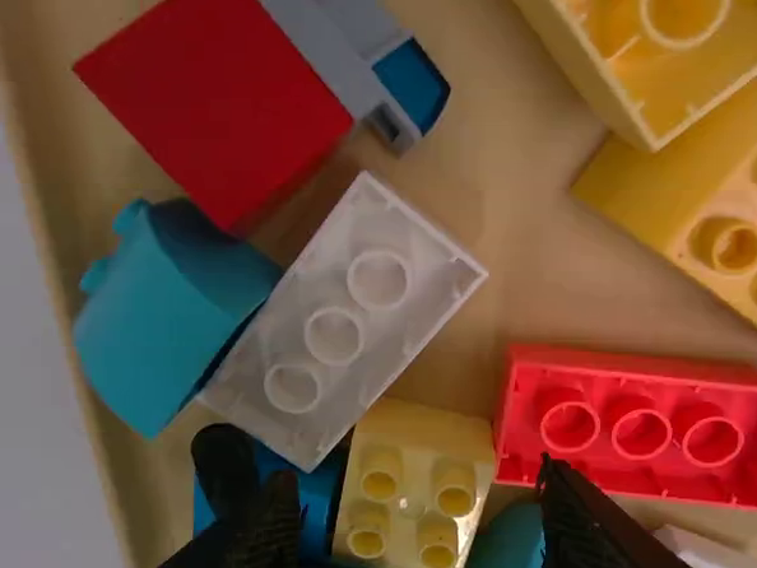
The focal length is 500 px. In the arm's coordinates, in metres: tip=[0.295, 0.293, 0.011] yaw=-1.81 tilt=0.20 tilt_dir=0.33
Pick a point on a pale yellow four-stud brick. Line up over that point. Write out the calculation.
Pale yellow four-stud brick: pixel (416, 492)
Where the gripper would land: (429, 441)
Offset right in the picture ≈ -0.003 m
Offset up in the picture ≈ -0.012 m
Picture right, in the arm's axes = (cos(yaw), sin(yaw)) = (cos(-1.81), sin(-1.81)) = (-0.237, -0.972)
Picture up, in the arm's axes = (-sin(yaw), cos(yaw)) = (0.972, -0.237)
Move = offset right * picture right + offset up * picture up = -0.003 * (-0.237, -0.972) + (-0.012) * (0.972, -0.237) = (-0.011, 0.006) m
Target = tip + move = (0.295, 0.293) + (-0.011, 0.006) = (0.284, 0.299) m
Length of the move = sqrt((-0.011)^2 + 0.006^2) = 0.013 m
Lined up already (within 0.02 m)? 0.013 < 0.02, so yes
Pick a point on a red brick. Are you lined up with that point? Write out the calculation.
Red brick: pixel (639, 426)
Where the gripper would land: (429, 441)
Offset right in the picture ≈ 0.048 m
Offset up in the picture ≈ 0.000 m
Picture right, in the arm's axes = (cos(yaw), sin(yaw)) = (cos(-1.81), sin(-1.81)) = (-0.237, -0.972)
Picture up, in the arm's axes = (-sin(yaw), cos(yaw)) = (0.972, -0.237)
Move = offset right * picture right + offset up * picture up = 0.048 * (-0.237, -0.972) + 0.000 * (0.972, -0.237) = (-0.011, -0.047) m
Target = tip + move = (0.295, 0.293) + (-0.011, -0.047) = (0.284, 0.246) m
Length of the move = sqrt((-0.011)^2 + (-0.047)^2) = 0.048 m
Lined up (within 0.02 m)? 0.048 >= 0.02, so no
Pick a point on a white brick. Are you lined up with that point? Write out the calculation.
White brick: pixel (344, 319)
Where the gripper would land: (429, 441)
Offset right in the picture ≈ -0.018 m
Offset up in the picture ≈ 0.028 m
Picture right, in the arm's axes = (cos(yaw), sin(yaw)) = (cos(-1.81), sin(-1.81)) = (-0.237, -0.972)
Picture up, in the arm's axes = (-sin(yaw), cos(yaw)) = (0.972, -0.237)
Move = offset right * picture right + offset up * picture up = -0.018 * (-0.237, -0.972) + 0.028 * (0.972, -0.237) = (0.031, 0.011) m
Target = tip + move = (0.295, 0.293) + (0.031, 0.011) = (0.326, 0.304) m
Length of the move = sqrt(0.031^2 + 0.011^2) = 0.033 m
Lined up (within 0.02 m)? 0.033 >= 0.02, so no
